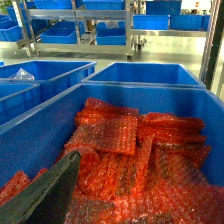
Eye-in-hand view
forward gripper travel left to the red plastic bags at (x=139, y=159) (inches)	6.6
